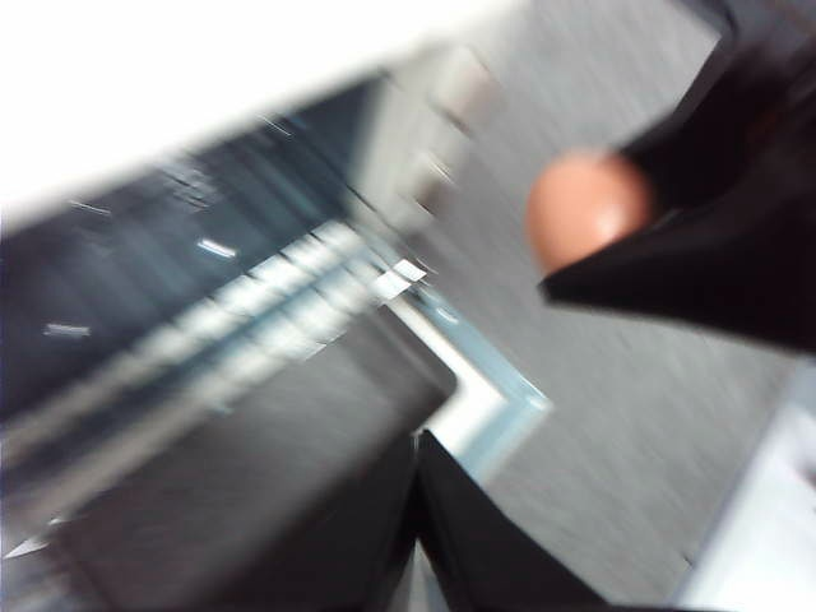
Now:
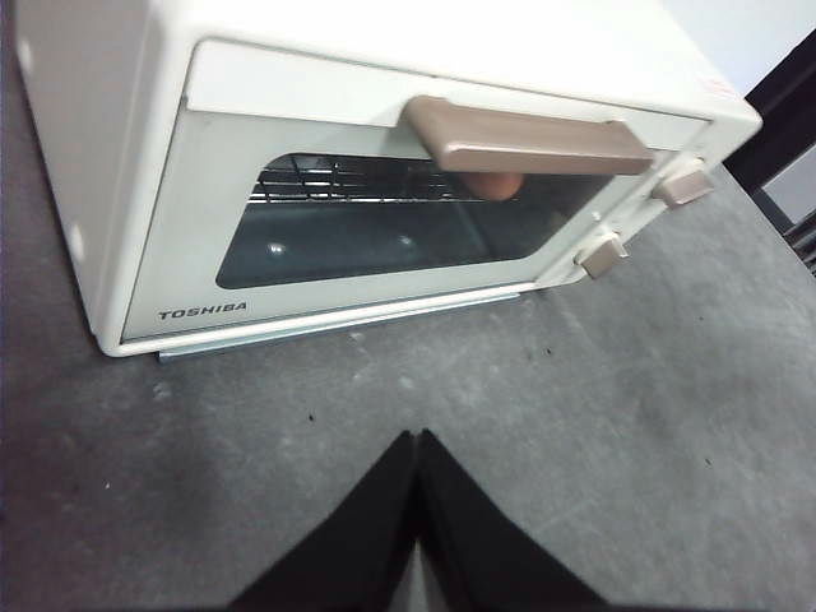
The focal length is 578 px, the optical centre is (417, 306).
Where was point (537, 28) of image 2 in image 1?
[169, 71]
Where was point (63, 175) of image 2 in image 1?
out of view
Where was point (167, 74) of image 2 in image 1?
out of view
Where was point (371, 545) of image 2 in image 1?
on the gripper
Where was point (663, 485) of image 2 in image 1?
[578, 391]
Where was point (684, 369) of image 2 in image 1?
hidden
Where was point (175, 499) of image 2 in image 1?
out of view
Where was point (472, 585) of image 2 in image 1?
on the gripper
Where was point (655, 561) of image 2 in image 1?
[577, 475]
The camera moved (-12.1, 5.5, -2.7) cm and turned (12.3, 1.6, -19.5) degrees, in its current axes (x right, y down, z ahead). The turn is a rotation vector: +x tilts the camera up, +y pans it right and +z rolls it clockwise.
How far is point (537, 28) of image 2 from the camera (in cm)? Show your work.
In image 1: (169, 71)
Lens distortion: small
With the camera's turn undone = (169, 71) rotated by (-12.3, -1.6, 19.5) degrees = (236, 136)
Disparity in x = 236 - 537 = -301 px
Pixels from centre = 236 - 417 = -181 px
Depth = (focal length * move right - pixels from centre * move ahead) / disparity = (578 * (-12.1) - (-181) * (-2.7)) / (-301) = (-6993.8 - 488.7) / (-301) = -7482.5 / (-301) = 24.9 cm
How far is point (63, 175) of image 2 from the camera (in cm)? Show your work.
In image 1: out of view, so can't triangulate
Depth by eye: about 26.5 cm
